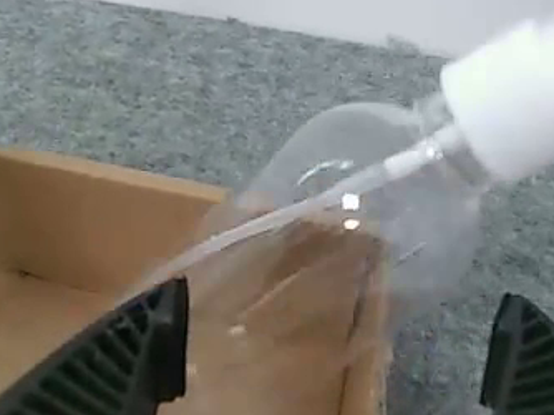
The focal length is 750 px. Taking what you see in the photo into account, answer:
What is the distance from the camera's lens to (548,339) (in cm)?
10.9

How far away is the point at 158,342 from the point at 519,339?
0.05m

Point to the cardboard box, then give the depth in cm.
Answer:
(34, 191), 21.1 cm

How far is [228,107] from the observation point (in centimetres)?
30.9

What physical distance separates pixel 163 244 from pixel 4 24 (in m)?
0.17

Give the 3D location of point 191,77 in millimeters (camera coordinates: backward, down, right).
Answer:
(-320, -56, -37)

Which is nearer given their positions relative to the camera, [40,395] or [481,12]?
[40,395]

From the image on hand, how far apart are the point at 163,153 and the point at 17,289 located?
0.08 m

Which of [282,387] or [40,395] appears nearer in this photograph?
[40,395]

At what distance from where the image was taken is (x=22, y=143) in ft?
0.94

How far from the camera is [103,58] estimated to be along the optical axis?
1.063 ft

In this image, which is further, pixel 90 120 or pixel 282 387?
pixel 90 120

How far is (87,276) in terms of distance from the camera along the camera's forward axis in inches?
9.35

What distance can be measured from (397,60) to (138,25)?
0.394 ft

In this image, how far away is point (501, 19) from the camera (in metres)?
0.32

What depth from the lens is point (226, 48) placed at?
1.094ft

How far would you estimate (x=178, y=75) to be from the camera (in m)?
0.32

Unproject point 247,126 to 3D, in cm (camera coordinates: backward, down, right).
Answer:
(-30.2, -3.3, -1.2)
